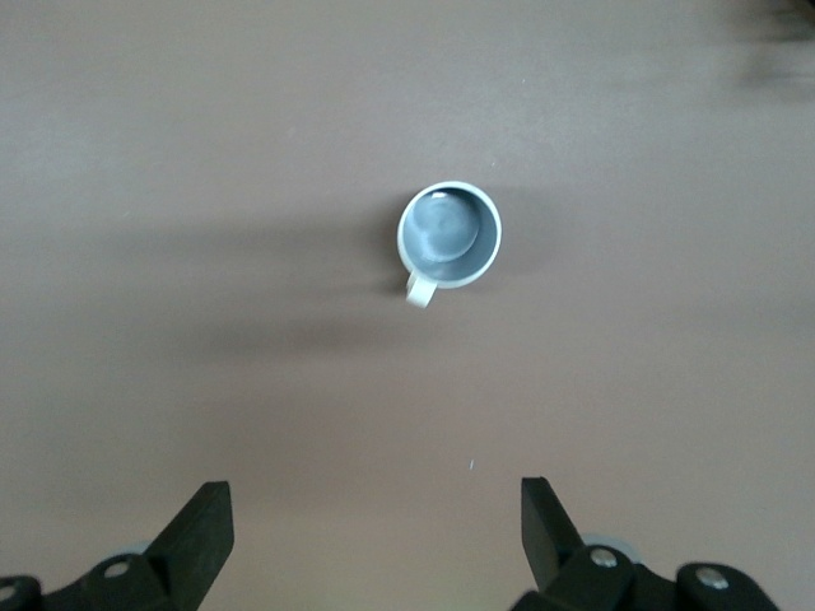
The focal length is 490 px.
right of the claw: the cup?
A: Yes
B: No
A
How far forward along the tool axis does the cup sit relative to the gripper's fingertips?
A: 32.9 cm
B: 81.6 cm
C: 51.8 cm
A
